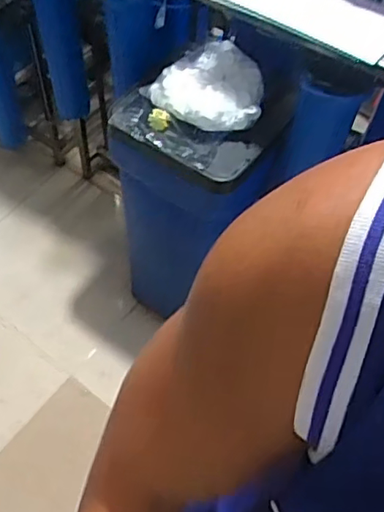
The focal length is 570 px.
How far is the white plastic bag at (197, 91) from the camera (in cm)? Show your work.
Edge pixels: (144, 93), (263, 93)
Actual size ≈ 24.2 cm
Apparent size = 263 − 144 = 119 px
Depth = focal length × actual size / apparent size = 570 × 24.2 / 119 = 115.9 cm
